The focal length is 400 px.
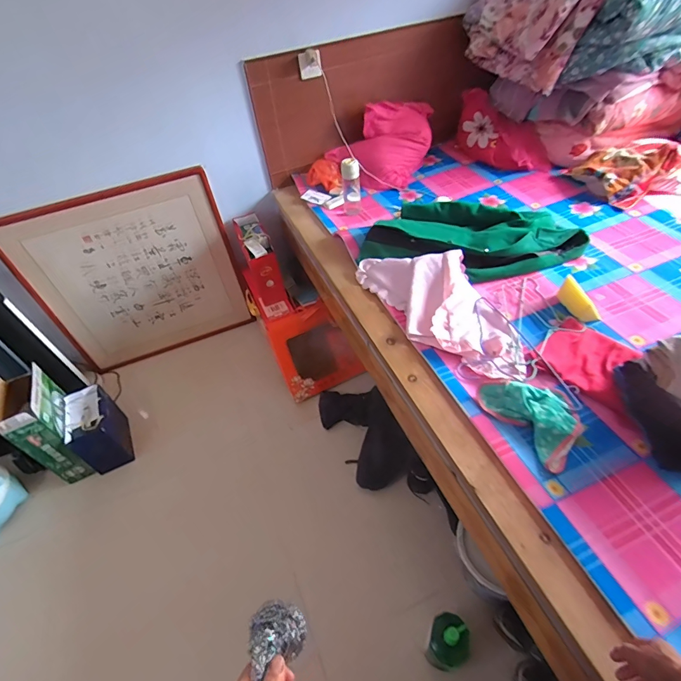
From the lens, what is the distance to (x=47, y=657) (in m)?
1.261

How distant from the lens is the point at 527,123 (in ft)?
5.806

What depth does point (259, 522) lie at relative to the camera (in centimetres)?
157.0

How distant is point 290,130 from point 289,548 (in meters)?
1.664

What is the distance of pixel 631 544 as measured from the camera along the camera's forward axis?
75.6 centimetres

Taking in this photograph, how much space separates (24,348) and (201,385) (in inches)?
29.36

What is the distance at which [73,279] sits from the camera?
1682mm

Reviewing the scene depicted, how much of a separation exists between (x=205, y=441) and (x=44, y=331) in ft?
2.733

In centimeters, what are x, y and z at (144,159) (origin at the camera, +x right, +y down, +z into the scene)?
(-104.6, -96.5, 213.4)

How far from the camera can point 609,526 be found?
0.778 meters

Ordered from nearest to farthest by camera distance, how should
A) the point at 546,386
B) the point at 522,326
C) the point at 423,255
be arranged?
the point at 546,386, the point at 522,326, the point at 423,255

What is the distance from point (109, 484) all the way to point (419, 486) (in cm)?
121.8

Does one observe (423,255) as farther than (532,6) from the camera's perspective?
No

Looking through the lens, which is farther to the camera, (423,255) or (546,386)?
(423,255)

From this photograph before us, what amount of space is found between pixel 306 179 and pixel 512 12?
1.042 meters

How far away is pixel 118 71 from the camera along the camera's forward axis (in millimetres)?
1975

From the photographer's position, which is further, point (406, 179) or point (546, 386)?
point (406, 179)

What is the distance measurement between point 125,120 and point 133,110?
2.54 inches

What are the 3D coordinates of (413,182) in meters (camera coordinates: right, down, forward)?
(0.318, -0.687, 1.739)

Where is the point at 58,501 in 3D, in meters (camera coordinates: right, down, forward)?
(-1.078, 0.615, 1.531)

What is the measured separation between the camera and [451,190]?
1716 mm

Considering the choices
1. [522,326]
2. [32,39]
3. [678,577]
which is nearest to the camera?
[678,577]

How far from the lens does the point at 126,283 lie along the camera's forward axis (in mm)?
1778
